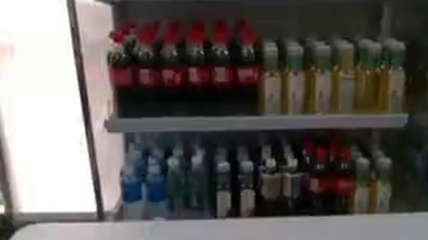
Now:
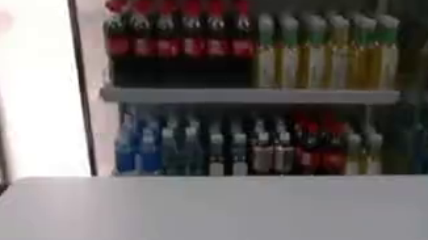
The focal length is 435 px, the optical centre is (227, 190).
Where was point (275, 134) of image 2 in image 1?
[282, 160]
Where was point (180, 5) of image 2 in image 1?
[184, 34]
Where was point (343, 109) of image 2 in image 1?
[351, 132]
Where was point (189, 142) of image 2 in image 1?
[195, 171]
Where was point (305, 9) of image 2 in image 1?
[309, 35]
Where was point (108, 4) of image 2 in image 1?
[111, 35]
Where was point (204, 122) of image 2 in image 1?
[209, 150]
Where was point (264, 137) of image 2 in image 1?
[271, 163]
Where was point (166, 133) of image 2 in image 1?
[171, 162]
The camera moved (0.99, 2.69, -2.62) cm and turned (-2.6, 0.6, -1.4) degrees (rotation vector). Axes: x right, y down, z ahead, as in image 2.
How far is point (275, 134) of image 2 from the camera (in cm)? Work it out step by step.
Same point in image 1: (282, 160)
Lens distortion: small
Corrected for the turn = (282, 160) rotated by (2.6, -0.6, 1.4) degrees = (279, 141)
Parallax in y = 141 - 134 = 7 px, too small to triangulate
Estimated depth ≈ 140.3 cm
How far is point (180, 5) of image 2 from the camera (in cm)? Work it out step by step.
Same point in image 1: (184, 34)
Lens distortion: small
Corrected for the turn = (184, 34) rotated by (2.6, -0.6, 1.4) degrees = (183, 10)
Parallax in y = 10 - 5 = 5 px, too small to triangulate
Estimated depth ≈ 124.8 cm
